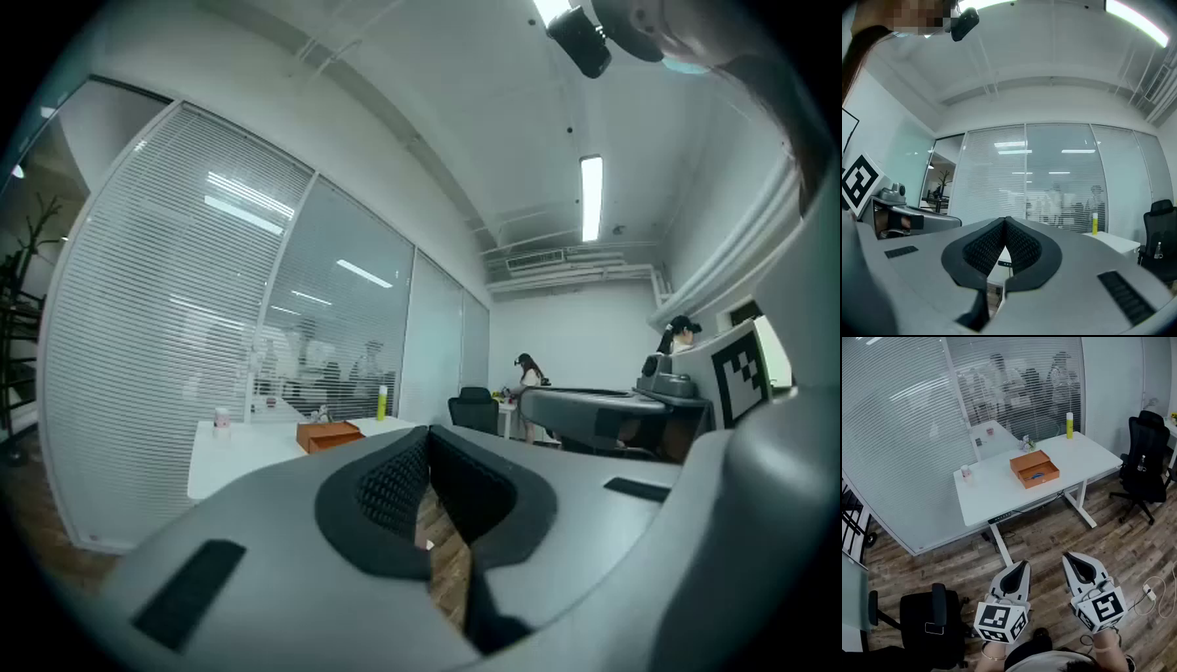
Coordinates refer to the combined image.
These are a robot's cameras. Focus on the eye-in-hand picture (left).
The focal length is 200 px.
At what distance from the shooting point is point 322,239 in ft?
3.715

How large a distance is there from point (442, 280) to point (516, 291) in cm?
207.4

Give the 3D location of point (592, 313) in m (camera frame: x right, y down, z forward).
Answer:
(2.937, -0.333, 2.802)

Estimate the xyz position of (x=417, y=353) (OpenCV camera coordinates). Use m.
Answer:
(-0.044, 0.192, 1.866)

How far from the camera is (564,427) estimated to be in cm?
10.7

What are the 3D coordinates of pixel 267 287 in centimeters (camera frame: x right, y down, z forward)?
(-82.0, -24.0, 87.4)

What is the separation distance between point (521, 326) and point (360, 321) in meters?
3.046

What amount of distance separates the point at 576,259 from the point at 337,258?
135.80 inches

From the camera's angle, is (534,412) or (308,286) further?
(308,286)

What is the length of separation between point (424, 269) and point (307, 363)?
1442 millimetres

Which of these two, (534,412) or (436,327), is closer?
(534,412)

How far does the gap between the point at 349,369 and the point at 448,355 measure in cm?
130.2

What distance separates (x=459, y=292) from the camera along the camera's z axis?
8.672 feet

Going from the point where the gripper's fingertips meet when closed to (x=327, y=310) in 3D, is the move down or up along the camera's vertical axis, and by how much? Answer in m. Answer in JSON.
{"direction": "up", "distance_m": 0.199}

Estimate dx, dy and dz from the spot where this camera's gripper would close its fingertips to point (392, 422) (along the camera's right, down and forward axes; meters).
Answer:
(-0.217, 0.573, 1.210)

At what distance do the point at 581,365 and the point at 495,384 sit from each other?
5.018 ft

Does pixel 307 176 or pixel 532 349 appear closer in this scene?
pixel 307 176

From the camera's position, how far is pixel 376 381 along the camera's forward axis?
57.84 inches

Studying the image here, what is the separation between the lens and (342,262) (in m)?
1.252

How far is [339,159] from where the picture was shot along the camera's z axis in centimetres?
115.8

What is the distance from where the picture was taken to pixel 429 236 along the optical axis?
82.42 inches

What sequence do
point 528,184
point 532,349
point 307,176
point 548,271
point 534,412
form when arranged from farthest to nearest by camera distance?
1. point 532,349
2. point 548,271
3. point 528,184
4. point 307,176
5. point 534,412

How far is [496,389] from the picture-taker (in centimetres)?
337.0

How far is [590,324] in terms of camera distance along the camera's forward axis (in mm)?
2798

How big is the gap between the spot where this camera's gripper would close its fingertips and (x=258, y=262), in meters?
1.211

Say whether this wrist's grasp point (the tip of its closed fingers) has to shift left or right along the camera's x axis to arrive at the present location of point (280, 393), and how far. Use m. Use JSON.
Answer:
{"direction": "left", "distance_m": 0.779}

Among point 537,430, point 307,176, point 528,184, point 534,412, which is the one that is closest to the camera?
point 534,412
